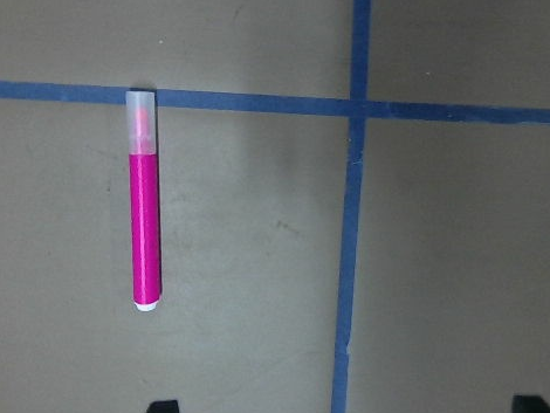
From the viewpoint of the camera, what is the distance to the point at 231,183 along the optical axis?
1.089 ft

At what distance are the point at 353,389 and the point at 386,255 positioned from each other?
0.319 feet

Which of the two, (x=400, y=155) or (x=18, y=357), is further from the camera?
(x=18, y=357)

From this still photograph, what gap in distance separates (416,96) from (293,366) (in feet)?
0.627

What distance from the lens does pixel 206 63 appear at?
31.6cm

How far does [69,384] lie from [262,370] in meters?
0.128

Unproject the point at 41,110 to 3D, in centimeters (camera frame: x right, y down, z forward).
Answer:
(-13.6, -5.6, 32.4)

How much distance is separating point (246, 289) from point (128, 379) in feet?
0.334

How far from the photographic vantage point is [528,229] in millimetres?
335

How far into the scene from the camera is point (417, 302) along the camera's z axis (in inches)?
13.72

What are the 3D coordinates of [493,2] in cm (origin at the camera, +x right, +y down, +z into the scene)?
(12.4, -11.6, 30.5)

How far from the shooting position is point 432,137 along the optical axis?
323 mm

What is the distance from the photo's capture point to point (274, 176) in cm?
33.1

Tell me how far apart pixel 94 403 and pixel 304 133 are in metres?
0.228

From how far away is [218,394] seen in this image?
1.203 ft

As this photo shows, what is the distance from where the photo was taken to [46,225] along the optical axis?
1.115 feet

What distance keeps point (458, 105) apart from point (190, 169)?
164 mm

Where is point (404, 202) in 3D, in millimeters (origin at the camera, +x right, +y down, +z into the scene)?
(80, -2, 333)

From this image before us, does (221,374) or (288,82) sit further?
(221,374)

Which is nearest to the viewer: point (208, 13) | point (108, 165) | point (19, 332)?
point (208, 13)

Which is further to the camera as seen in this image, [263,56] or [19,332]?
[19,332]

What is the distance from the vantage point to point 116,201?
336 millimetres

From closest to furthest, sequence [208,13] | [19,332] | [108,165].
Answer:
[208,13] < [108,165] < [19,332]
